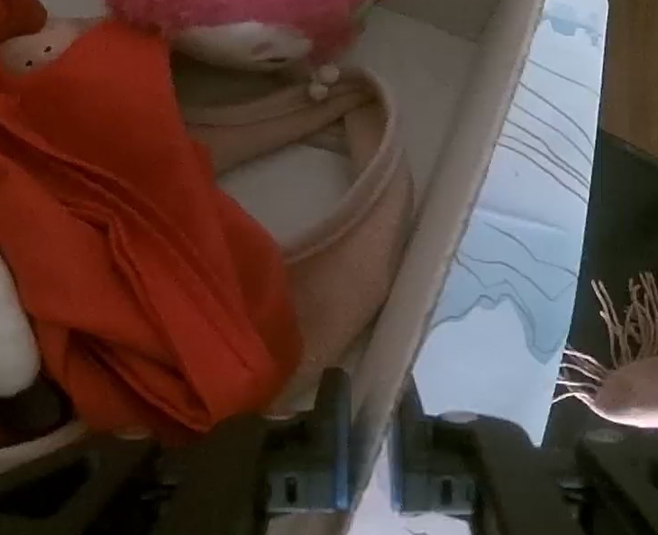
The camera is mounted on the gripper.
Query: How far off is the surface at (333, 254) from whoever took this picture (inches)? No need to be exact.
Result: around 8in
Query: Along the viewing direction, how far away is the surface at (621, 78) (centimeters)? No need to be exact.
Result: around 113cm
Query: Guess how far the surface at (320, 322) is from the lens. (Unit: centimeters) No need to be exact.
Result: around 21cm
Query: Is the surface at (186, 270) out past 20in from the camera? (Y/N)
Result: N
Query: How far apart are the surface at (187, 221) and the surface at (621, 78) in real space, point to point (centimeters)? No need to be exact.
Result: around 116cm
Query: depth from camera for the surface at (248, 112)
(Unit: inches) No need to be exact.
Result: around 9in
